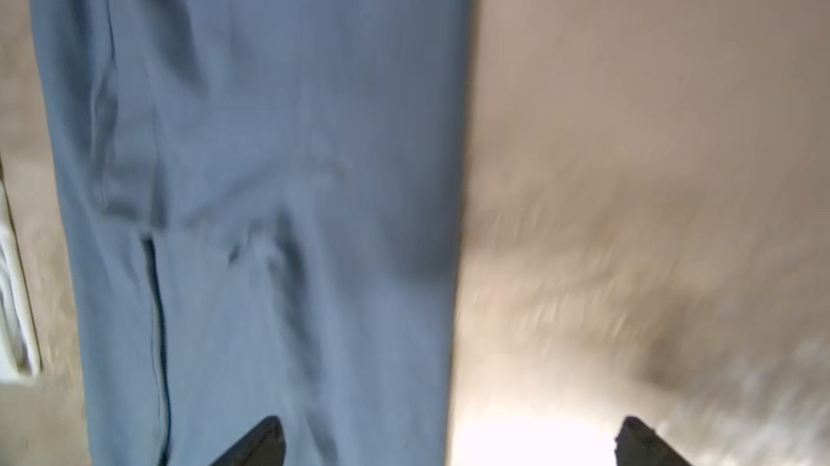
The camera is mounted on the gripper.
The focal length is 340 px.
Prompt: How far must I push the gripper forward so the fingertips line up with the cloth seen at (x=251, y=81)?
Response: Approx. 105 mm.

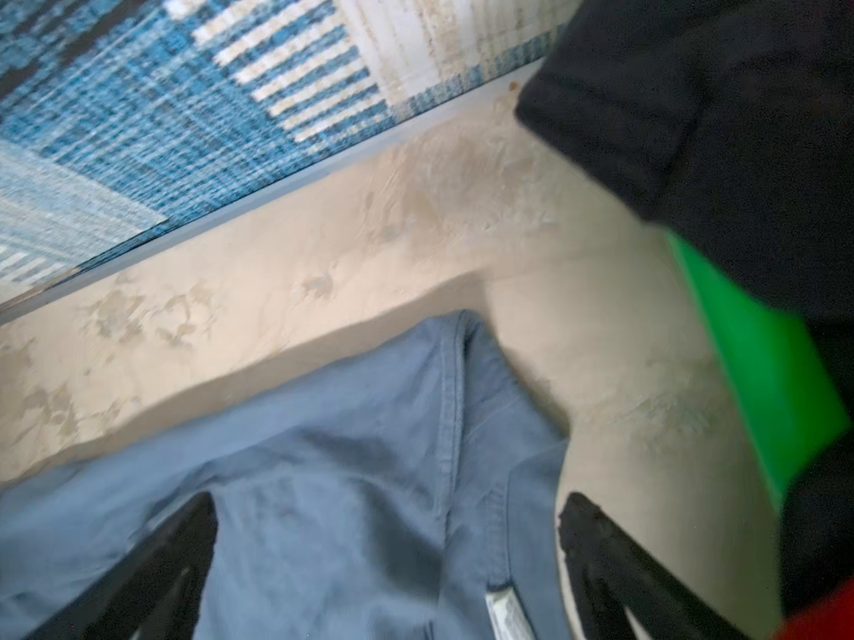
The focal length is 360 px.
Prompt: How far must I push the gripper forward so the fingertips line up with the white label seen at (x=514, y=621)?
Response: Approx. 31 mm.

